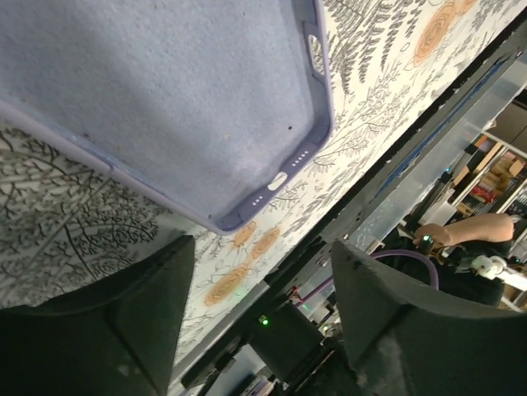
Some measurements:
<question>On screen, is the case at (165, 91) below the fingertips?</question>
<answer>No</answer>
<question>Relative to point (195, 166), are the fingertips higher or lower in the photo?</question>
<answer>Lower</answer>
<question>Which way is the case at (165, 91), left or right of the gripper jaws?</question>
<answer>Left</answer>
